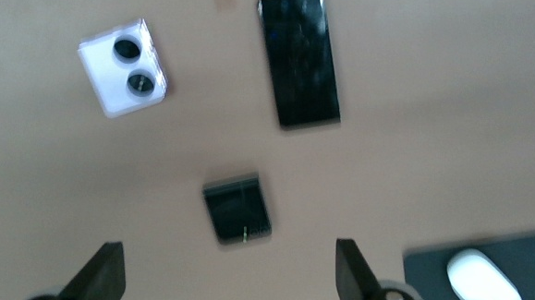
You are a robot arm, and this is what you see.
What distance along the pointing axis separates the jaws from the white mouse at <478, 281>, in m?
0.279
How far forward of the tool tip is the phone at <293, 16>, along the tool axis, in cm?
24.4
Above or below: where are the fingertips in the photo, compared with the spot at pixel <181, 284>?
above
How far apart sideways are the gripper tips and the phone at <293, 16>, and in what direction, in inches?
right by 2.1
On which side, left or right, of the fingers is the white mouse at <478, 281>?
right
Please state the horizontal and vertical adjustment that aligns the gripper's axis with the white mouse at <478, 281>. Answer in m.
right by 0.299 and down by 0.181
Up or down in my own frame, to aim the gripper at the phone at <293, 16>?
up
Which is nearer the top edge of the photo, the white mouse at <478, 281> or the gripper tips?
the gripper tips
